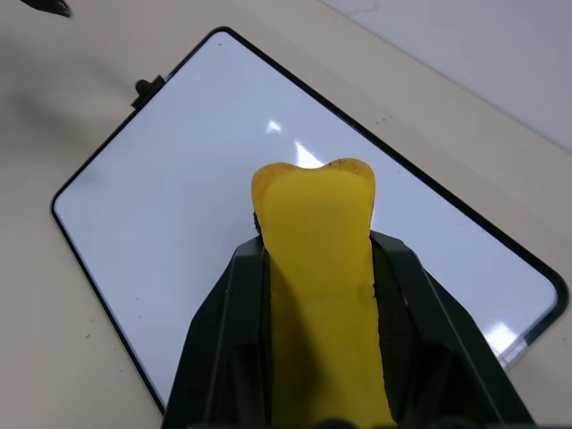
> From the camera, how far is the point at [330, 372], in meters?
The depth is 0.080 m.
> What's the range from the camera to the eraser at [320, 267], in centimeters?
That's 8.4 cm.
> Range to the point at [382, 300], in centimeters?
The depth is 8.1 cm.
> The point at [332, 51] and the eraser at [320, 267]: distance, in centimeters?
The distance is about 22.2 cm.
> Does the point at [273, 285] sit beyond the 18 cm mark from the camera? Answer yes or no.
No
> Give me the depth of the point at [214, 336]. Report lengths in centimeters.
That's 6.4 cm.
